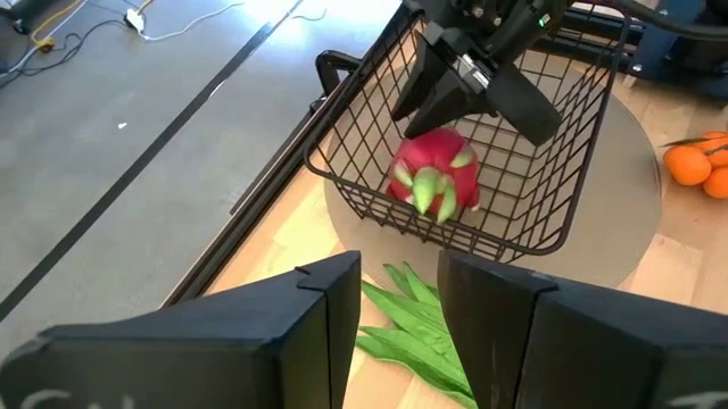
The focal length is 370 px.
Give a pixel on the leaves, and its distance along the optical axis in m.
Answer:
(415, 324), 0.335 m

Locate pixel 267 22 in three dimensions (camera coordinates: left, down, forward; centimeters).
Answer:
(54.3, -102.1, 200.4)

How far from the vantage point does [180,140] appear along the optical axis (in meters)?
1.67

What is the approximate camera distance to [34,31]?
2304mm

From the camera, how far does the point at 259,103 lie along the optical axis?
1702 mm

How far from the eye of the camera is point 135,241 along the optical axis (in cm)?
144.6

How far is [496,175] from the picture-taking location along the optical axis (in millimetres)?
433

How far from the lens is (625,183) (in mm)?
406

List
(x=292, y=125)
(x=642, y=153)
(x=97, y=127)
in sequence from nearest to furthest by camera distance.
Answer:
(x=642, y=153) → (x=292, y=125) → (x=97, y=127)

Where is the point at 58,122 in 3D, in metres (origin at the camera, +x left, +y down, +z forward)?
(1.583, -0.443, 1.869)

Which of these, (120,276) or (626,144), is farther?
(120,276)

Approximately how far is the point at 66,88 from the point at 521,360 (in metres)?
2.64

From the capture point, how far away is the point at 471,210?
417 mm

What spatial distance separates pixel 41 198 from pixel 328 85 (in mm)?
1778

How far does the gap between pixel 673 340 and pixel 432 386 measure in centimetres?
31.6

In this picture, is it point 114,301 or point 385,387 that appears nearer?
point 385,387

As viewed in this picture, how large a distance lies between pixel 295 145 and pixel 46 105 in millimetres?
2242

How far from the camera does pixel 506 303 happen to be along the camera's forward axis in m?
0.07
